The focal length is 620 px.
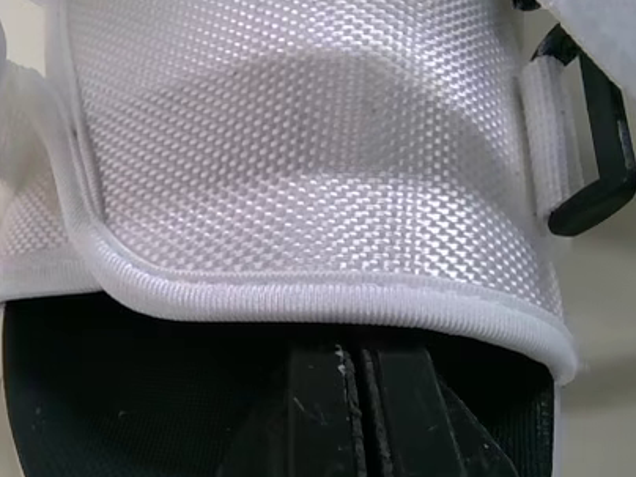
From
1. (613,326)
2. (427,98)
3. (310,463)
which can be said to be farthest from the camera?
(613,326)

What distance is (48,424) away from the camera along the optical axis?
0.095m

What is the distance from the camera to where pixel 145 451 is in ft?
0.301

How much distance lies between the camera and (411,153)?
0.087m

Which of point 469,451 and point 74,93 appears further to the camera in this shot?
point 74,93

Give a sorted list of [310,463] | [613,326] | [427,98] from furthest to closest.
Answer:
[613,326]
[427,98]
[310,463]

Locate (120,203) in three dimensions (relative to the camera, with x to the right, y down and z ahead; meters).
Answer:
(-0.029, -0.005, 0.090)

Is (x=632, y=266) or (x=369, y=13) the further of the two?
(x=632, y=266)

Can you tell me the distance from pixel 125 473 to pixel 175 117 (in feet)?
0.180

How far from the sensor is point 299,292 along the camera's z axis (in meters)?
0.077

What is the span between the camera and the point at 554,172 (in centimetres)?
9.5

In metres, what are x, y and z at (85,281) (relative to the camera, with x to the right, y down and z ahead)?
(-0.037, 0.007, 0.095)

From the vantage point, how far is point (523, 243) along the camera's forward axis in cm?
9.0

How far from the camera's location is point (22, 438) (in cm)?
9.5

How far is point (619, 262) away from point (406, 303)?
0.227ft

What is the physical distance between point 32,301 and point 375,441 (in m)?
0.073

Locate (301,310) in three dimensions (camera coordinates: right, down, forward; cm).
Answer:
(-0.2, 0.9, 7.7)

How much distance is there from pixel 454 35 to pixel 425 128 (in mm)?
17

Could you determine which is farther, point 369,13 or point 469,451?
point 369,13

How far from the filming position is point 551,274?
9.5 centimetres

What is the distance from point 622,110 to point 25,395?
104 millimetres

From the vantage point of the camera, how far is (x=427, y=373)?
0.072 m
